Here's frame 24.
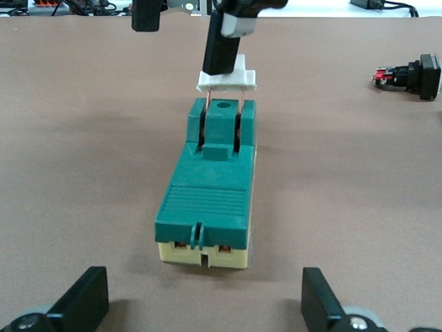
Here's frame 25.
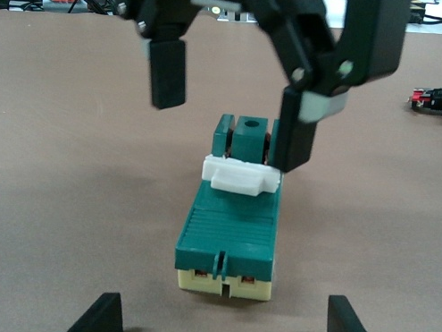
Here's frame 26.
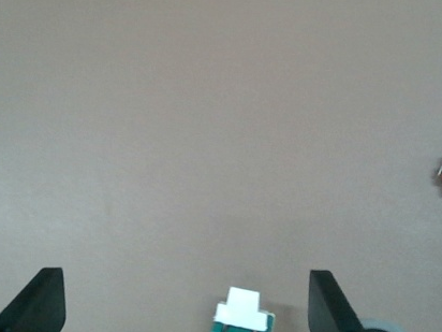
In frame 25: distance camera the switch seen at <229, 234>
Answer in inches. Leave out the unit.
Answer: 6.1
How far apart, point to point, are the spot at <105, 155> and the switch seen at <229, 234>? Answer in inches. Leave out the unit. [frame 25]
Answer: 6.1
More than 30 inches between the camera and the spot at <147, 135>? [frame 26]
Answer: No
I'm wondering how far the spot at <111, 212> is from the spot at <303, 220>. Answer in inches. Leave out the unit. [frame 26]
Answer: 7.3
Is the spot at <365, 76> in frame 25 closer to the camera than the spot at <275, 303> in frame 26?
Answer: Yes
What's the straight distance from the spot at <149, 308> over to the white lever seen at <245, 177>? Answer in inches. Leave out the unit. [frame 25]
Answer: 2.9
